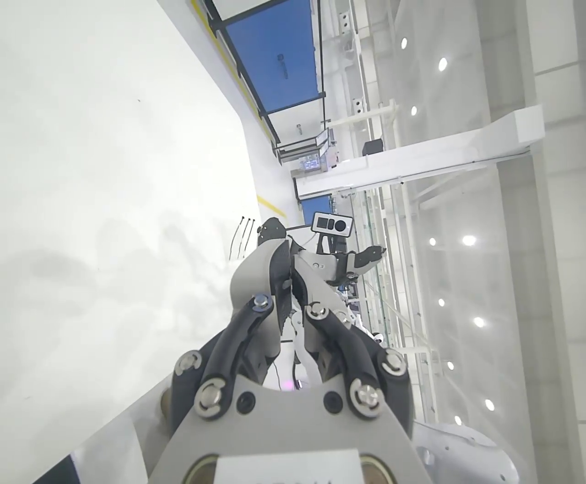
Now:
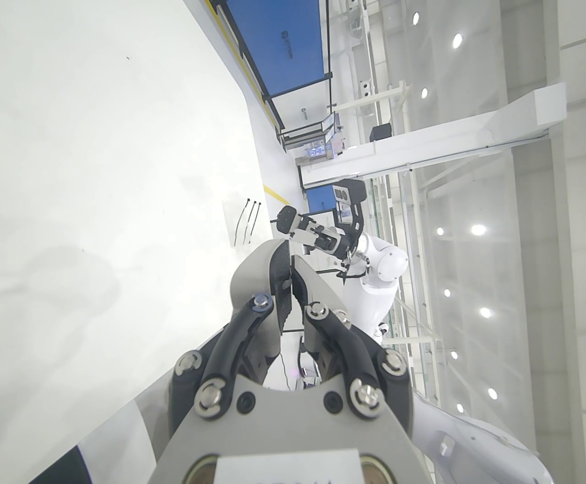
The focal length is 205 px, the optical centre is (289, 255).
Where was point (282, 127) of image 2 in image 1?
[278, 141]
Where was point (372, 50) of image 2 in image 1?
[364, 70]
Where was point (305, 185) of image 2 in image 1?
[300, 196]
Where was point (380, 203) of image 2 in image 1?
[373, 214]
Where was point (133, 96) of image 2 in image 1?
[137, 130]
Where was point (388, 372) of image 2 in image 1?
on the gripper
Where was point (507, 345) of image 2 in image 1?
[502, 355]
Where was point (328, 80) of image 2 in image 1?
[321, 99]
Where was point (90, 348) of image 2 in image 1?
[93, 360]
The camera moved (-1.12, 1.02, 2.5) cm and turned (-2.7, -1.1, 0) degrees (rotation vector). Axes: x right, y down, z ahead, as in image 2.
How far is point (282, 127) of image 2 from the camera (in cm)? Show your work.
In image 1: (278, 141)
Lens distortion: small
Without the rotation = (278, 141) rotated by (2.7, 1.1, 0) degrees = (282, 128)
Shift in y = 128 − 127 = 1 px, too small to triangulate
Depth ≈ 348.3 cm
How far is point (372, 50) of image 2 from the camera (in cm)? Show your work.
In image 1: (364, 70)
Lens distortion: small
Without the rotation = (364, 70) rotated by (2.7, 1.1, 0) degrees = (372, 50)
Shift in x = 372 − 372 = 0 px, too small to triangulate
Depth ≈ 455.0 cm
